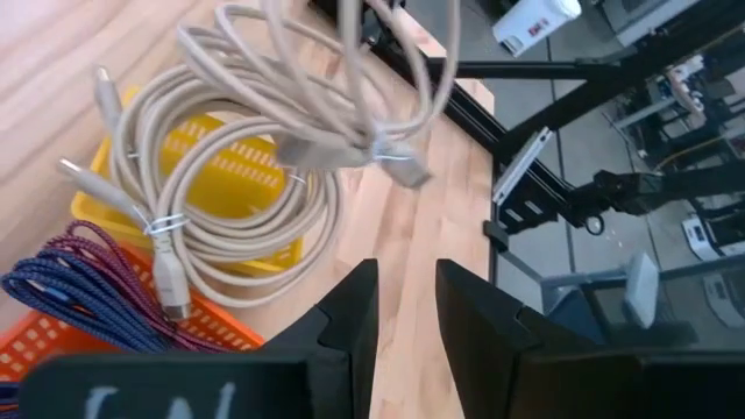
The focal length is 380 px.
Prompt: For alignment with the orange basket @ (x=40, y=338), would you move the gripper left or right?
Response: left

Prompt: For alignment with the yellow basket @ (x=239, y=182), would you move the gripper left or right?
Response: left

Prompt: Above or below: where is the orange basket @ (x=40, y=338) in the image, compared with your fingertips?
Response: below

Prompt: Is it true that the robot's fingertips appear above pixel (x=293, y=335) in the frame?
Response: yes

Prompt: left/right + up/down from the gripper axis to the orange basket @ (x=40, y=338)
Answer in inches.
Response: left 8.2, then down 3.5

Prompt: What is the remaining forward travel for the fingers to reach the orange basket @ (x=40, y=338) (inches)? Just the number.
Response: 3.4

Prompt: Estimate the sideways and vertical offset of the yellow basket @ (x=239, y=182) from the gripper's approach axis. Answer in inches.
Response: left 5.4, then down 1.4

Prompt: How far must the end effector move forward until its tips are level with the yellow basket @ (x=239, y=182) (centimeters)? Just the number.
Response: 24.2

